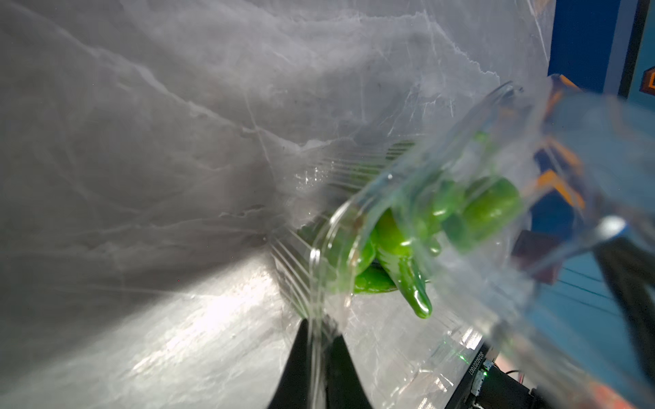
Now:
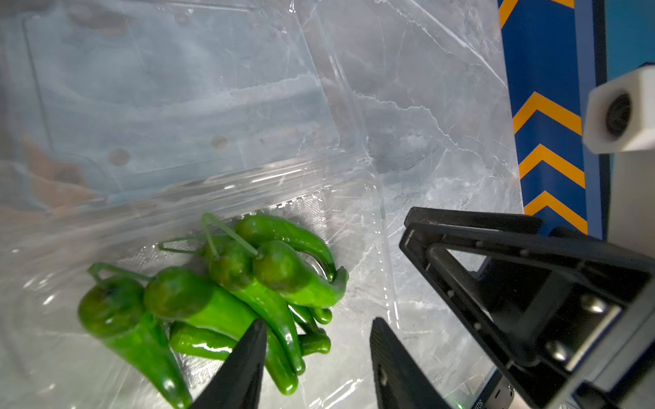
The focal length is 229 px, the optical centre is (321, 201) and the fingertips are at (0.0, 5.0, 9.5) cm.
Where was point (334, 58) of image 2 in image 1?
[445, 4]
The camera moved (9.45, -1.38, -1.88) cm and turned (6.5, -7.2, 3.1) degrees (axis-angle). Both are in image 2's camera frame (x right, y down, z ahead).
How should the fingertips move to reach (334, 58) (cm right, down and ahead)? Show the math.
Match in image 1: (445, 4)
Lens distortion: small
With the camera's turn undone = (445, 4) rotated by (-6.5, 7.2, -3.1) degrees = (461, 26)
Shift in x = 461 − 334 = 127 px
Pixels from centre = 461 − 321 = 140 px
Depth = (focal length × move right − pixels from centre × move ahead) / shift = (229 × 9.45 − 140 × (-1.88)) / 127 = (2164.05 − (-263.2)) / 127 = 2427.25 / 127 = 19.1 cm
Right of the camera ≈ 1.2 cm
Down from the camera ≈ -11.1 cm
Offset = (right, down, depth) − fingertips = (1.2, -11.1, 19.1) − (0.0, 5.0, 9.5) = (1.2, -16.1, 9.6) cm
Between the fingers? no
